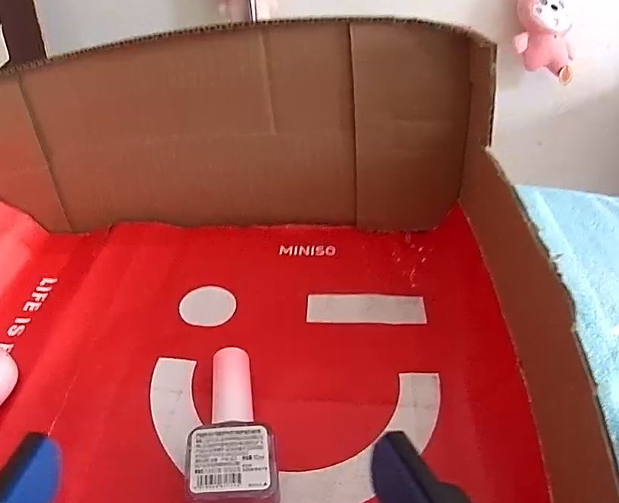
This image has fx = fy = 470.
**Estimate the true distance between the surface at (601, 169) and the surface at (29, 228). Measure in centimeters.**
143.7cm

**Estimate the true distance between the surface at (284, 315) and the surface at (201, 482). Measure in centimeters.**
11.7cm

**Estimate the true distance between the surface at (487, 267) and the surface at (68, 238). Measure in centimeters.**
28.9cm

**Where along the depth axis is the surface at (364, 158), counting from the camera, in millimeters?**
282mm

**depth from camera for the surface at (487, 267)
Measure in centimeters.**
23.8cm

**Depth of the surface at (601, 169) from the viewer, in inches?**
47.2in

